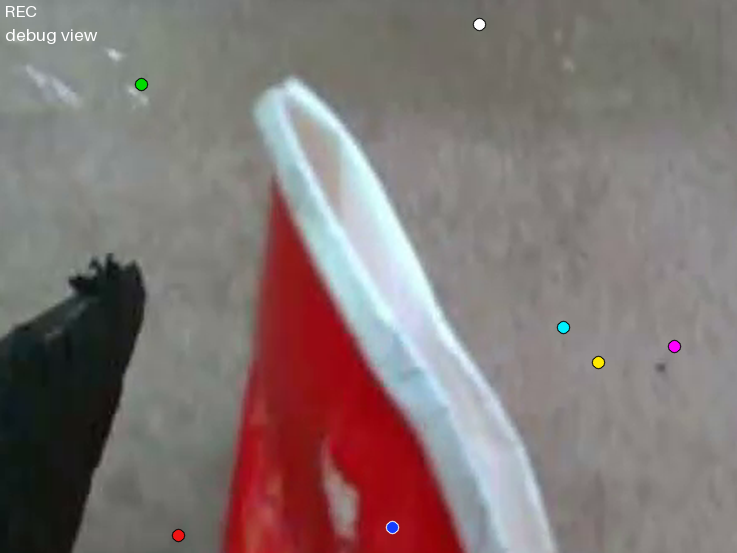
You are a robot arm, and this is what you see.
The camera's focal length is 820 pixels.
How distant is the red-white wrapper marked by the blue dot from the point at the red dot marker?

Roughly 3.4 in

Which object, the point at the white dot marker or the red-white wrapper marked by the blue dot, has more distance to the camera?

The point at the white dot marker

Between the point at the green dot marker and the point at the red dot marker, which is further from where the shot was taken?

The point at the green dot marker

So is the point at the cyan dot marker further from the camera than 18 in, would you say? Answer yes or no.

No

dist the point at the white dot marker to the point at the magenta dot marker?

Roughly 5.0 in

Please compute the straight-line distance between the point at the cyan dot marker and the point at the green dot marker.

Roughly 6.1 in

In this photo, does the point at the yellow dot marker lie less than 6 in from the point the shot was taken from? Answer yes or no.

No

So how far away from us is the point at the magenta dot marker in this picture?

Roughly 10.8 in

